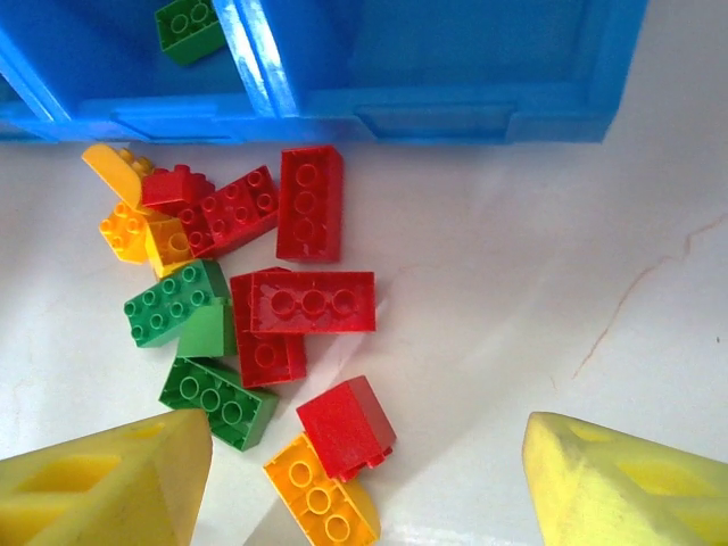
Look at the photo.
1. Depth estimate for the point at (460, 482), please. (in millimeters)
Looks like 229 millimeters.
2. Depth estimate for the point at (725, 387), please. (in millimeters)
Looks like 200 millimeters.
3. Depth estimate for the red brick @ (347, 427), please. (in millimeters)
Looks like 219 millimeters.
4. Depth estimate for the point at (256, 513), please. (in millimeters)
Looks like 260 millimeters.
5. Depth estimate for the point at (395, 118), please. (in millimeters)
Looks like 212 millimeters.
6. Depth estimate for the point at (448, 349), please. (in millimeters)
Looks like 239 millimeters.
